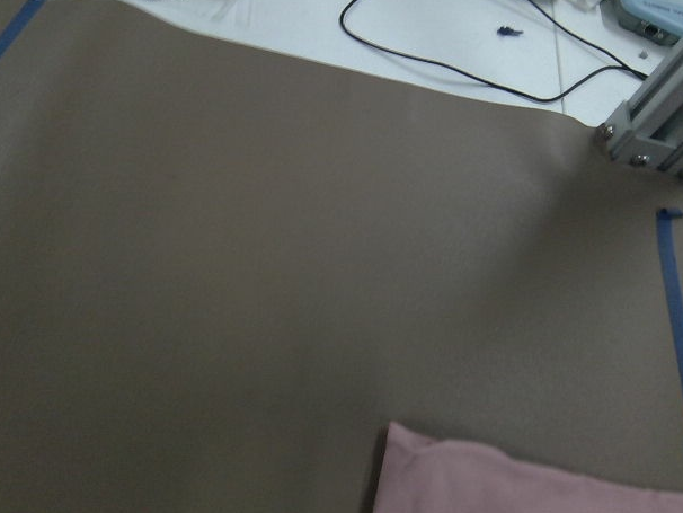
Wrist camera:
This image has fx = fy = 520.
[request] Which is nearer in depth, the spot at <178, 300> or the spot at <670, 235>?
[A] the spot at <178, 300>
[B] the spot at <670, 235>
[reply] A
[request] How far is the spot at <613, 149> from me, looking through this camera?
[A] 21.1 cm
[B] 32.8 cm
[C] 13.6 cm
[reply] B
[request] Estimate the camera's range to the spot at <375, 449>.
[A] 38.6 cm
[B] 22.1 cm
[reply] B
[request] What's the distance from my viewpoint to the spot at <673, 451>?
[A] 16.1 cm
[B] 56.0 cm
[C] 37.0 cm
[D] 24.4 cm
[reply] D
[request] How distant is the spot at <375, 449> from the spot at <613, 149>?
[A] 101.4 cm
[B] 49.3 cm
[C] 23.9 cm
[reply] C
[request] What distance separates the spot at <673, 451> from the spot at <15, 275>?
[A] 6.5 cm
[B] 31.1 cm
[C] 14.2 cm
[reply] B
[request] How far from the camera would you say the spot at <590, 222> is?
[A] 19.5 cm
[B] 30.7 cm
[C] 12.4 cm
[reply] B
